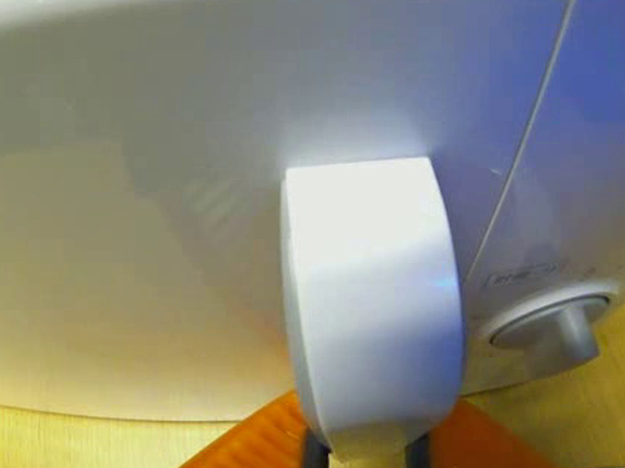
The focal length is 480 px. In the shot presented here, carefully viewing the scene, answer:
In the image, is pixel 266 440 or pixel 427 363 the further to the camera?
pixel 266 440

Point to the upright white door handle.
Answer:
(371, 285)

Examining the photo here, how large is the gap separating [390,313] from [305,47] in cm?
4.0

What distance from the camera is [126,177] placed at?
71 mm

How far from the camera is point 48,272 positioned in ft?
0.305

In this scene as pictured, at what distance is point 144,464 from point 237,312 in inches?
6.78

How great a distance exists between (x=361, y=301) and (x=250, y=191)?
2.6cm

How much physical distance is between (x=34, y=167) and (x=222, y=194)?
3.3 centimetres

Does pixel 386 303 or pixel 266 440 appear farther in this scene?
pixel 266 440

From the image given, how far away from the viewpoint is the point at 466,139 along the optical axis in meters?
0.065

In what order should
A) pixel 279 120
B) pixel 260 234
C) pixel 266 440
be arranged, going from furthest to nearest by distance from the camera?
1. pixel 266 440
2. pixel 260 234
3. pixel 279 120

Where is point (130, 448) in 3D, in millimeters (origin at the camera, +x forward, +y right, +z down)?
(216, -99, 131)

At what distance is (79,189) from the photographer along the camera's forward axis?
0.072 meters

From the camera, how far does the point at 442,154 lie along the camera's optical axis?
6.7cm

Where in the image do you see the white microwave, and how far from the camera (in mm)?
[254, 93], 57 mm

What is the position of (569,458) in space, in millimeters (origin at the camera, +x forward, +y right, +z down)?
(207, 136, 148)

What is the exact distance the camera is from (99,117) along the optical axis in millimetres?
60

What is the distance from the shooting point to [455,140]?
2.57 inches

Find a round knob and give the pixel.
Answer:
(556, 328)

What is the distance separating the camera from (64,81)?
54mm
